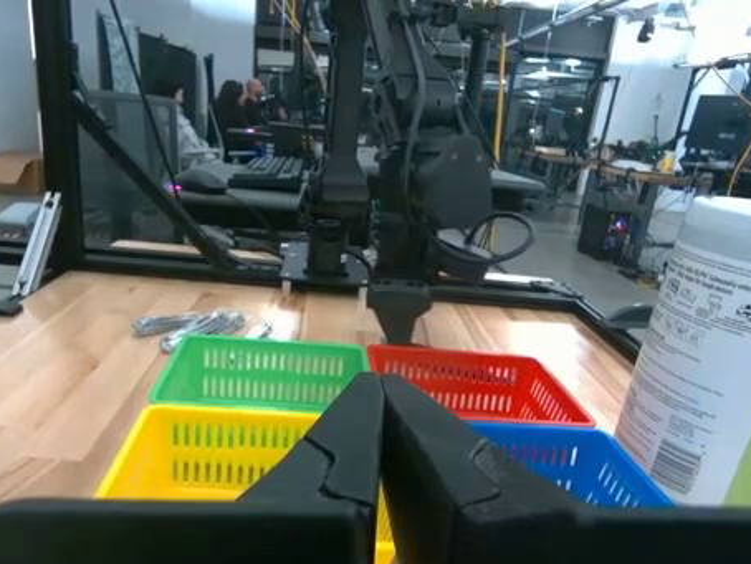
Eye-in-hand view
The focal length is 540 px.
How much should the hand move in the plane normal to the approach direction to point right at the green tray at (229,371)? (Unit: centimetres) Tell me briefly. You'd move 10.2 cm left and 15.8 cm down.
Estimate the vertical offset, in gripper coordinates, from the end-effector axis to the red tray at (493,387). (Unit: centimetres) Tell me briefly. It's 18.0 cm down in the gripper's frame.
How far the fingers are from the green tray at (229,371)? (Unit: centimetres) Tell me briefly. Estimated at 35.9 cm.
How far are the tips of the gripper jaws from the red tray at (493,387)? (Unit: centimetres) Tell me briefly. About 38.7 cm straight-line.
